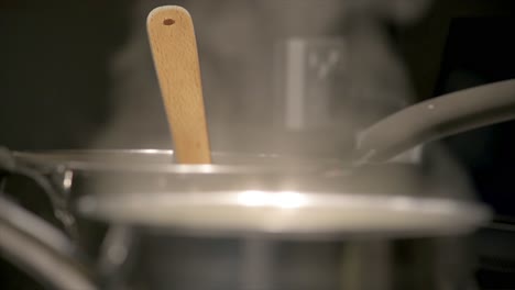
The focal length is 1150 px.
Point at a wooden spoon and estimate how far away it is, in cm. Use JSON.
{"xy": [179, 81], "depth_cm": 83.1}
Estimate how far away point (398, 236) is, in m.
0.60
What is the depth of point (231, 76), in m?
1.05
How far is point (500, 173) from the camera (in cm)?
95.8
